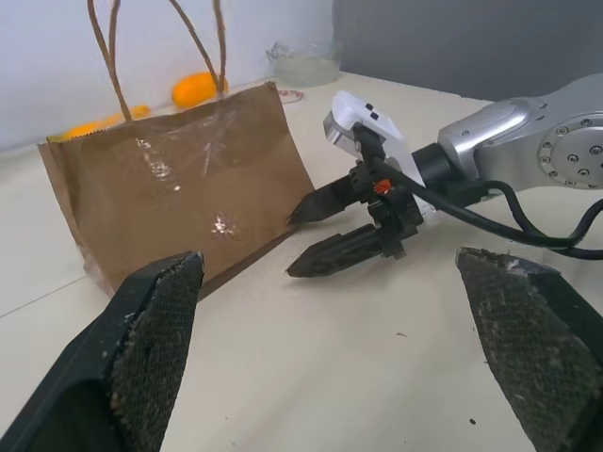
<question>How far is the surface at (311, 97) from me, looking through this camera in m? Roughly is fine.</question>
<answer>0.70</answer>
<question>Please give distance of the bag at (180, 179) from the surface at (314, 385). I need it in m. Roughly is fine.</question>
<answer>0.17</answer>
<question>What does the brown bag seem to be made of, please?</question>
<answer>The brown bag seems to be made of paper.</answer>
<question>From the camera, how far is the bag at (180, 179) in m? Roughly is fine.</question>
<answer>0.28</answer>
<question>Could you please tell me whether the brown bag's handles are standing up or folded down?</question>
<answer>Standing up</answer>
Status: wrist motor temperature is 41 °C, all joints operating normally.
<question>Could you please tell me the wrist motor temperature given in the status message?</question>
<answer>41 °C</answer>
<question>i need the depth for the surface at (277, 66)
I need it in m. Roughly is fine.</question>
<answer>0.76</answer>
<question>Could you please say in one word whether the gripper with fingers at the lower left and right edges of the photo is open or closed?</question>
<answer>Open</answer>
